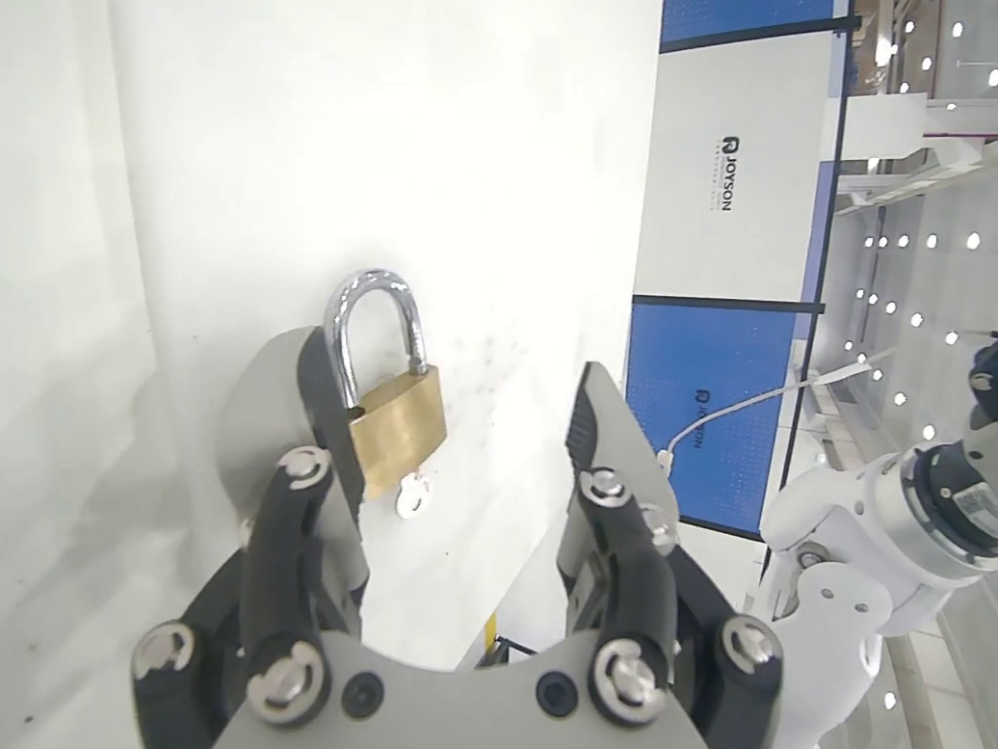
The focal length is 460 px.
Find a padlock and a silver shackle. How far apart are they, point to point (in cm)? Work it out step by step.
Padlock: at (398, 423), depth ≈ 15.9 cm
Silver shackle: at (363, 281), depth ≈ 14.5 cm
Difference across the image ≈ 4.7 cm
Depth difference = 15.9 - 14.5 = 1.4 cm
Total distance = √(difference across the image² + depth difference²) = √(4.7² + 1.4²) = 4.9 cm
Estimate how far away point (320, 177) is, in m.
0.130
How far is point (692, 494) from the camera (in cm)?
323.5
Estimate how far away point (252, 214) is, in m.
0.115
